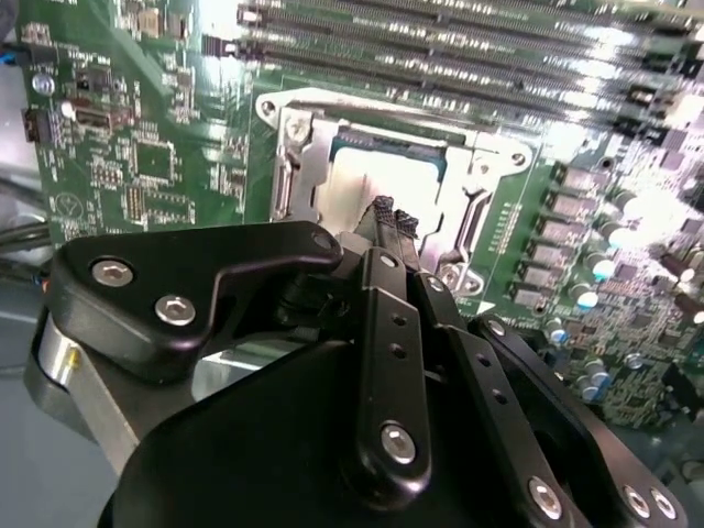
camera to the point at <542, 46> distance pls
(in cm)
14.1 centimeters
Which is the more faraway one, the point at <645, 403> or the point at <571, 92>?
The point at <645, 403>
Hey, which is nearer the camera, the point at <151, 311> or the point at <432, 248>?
The point at <151, 311>
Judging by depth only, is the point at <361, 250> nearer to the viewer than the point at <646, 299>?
Yes
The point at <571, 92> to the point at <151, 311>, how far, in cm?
14.7 centimeters
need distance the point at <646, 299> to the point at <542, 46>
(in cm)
11.4 centimeters
